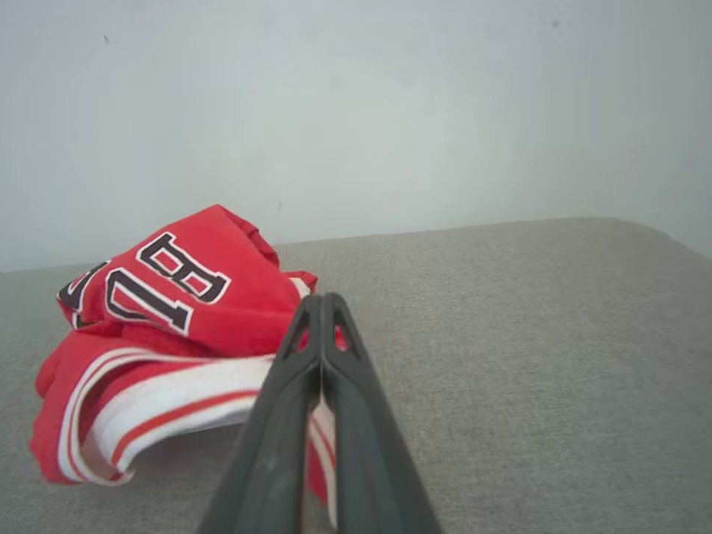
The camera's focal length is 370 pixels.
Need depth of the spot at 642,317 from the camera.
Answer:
26.4 centimeters
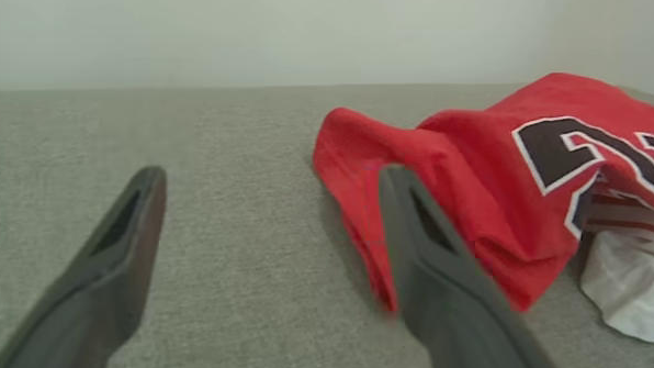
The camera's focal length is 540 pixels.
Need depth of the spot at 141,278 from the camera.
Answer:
8.8 centimeters
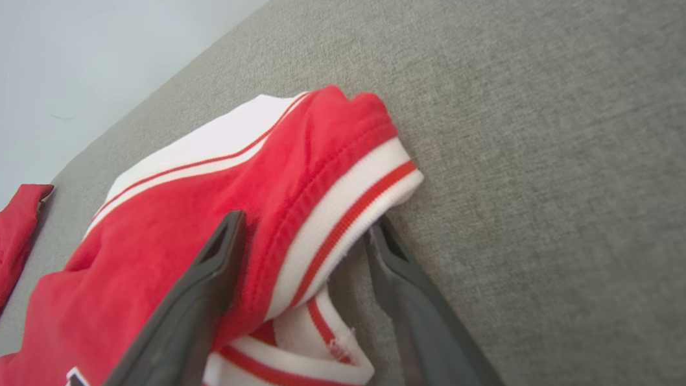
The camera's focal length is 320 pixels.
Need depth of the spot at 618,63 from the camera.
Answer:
9.9 centimeters
